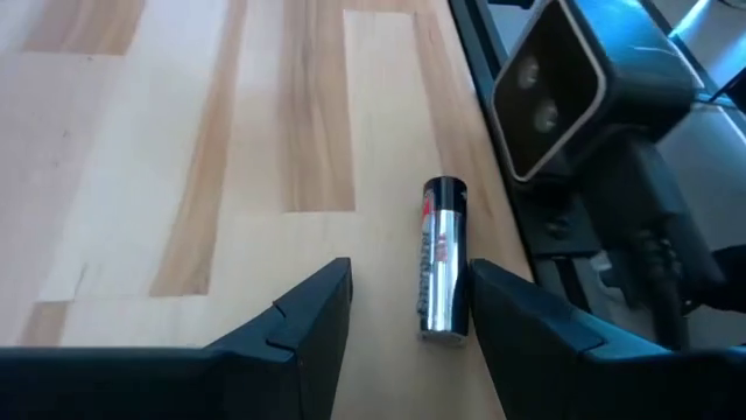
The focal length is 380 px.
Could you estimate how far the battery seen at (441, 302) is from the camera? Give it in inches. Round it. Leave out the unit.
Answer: 4
